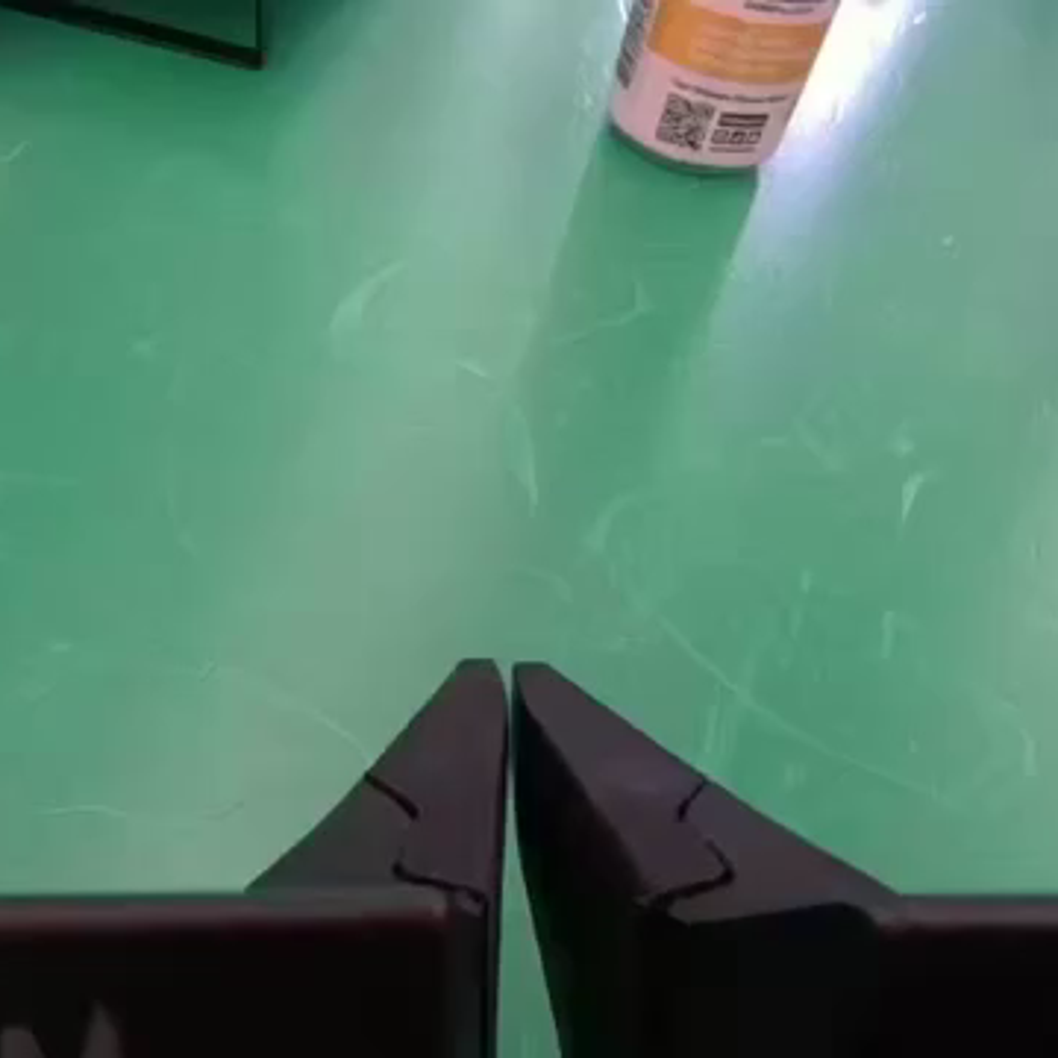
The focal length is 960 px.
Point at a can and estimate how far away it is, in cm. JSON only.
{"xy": [718, 57], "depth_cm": 27.5}
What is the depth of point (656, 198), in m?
0.31
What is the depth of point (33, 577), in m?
0.19
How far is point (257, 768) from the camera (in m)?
0.17
